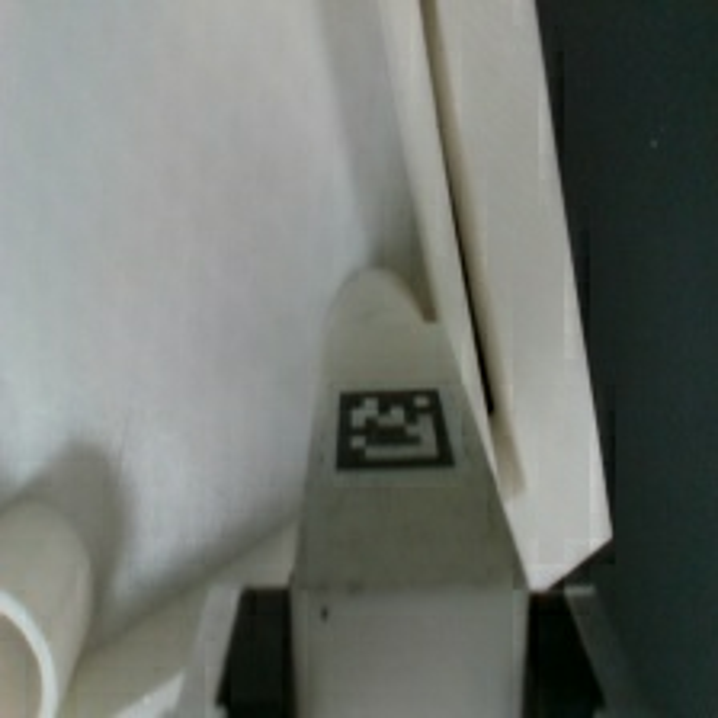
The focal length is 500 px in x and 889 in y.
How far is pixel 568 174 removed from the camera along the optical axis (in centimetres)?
15.3

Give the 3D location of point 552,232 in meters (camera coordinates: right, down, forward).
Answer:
(0.047, -0.017, 0.128)

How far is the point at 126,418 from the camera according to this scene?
0.509ft

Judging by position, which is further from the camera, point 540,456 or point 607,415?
point 607,415

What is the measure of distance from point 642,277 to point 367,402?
0.114 metres

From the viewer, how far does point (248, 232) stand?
14.8cm

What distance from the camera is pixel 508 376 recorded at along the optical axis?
0.440ft

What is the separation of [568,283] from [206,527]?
116 mm

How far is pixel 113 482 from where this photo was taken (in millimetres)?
158

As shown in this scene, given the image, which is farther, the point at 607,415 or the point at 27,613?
the point at 607,415

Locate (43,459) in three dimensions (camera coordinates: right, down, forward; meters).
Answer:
(-0.098, 0.018, 0.155)

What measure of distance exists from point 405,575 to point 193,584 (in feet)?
0.395

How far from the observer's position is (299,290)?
0.498ft

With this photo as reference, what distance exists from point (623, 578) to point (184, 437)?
0.153m

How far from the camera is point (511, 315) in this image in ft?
0.429

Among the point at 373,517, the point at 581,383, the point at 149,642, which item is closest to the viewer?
the point at 373,517

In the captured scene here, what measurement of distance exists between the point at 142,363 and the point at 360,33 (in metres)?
0.084

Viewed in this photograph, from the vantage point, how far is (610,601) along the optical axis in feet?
0.598

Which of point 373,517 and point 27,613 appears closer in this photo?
point 373,517

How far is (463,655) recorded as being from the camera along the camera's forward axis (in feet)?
0.215

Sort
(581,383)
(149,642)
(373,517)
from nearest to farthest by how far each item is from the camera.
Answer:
(373,517)
(581,383)
(149,642)

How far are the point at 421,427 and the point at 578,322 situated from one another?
0.220 ft

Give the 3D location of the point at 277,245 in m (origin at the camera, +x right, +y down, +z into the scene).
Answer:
(-0.026, -0.018, 0.149)
